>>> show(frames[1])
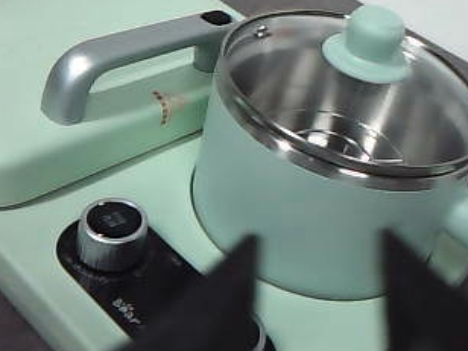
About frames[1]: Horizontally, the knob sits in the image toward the left.
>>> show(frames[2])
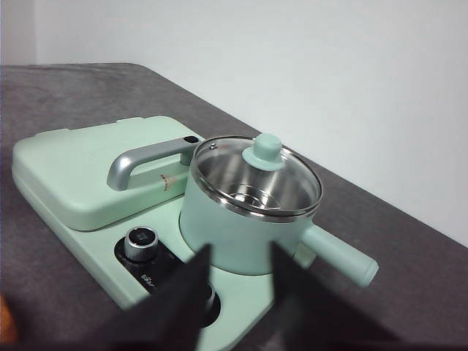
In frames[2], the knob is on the left.
